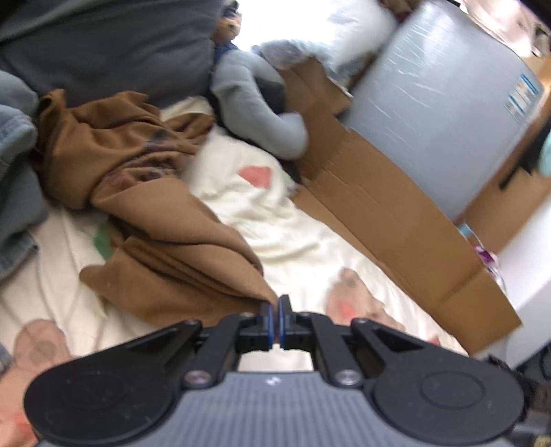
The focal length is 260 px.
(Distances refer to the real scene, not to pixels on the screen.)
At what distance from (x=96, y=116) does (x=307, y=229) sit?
40.9 cm

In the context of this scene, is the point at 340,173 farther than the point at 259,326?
Yes

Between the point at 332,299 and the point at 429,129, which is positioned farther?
the point at 429,129

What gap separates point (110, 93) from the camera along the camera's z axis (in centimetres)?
30.0

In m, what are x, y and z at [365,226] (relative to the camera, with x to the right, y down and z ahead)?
(0.250, -0.025, 0.651)

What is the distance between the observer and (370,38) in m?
0.469

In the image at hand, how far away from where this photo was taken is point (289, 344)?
9.5 centimetres

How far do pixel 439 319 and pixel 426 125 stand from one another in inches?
20.64

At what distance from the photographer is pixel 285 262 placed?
39.6 centimetres

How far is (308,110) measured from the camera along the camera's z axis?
61.8 cm

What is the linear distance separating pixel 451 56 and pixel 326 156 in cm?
48.3

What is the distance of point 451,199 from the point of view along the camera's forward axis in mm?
544

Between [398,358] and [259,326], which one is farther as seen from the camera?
[259,326]

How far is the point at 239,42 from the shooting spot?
0.537m

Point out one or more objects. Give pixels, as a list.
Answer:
- brown garment (165, 220)

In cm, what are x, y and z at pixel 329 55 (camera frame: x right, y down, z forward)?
(13.8, -45.1, 50.0)

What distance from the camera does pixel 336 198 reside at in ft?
2.233

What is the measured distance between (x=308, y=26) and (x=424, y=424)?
0.770 meters
